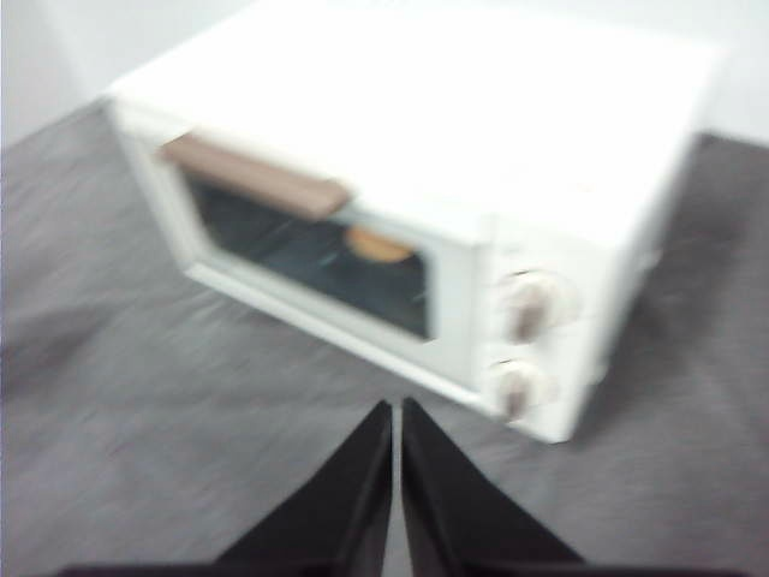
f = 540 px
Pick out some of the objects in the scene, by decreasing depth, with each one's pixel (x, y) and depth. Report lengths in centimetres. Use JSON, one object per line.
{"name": "orange round object", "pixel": [367, 244], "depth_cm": 39.4}
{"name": "white toaster oven", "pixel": [471, 206], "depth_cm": 26.0}

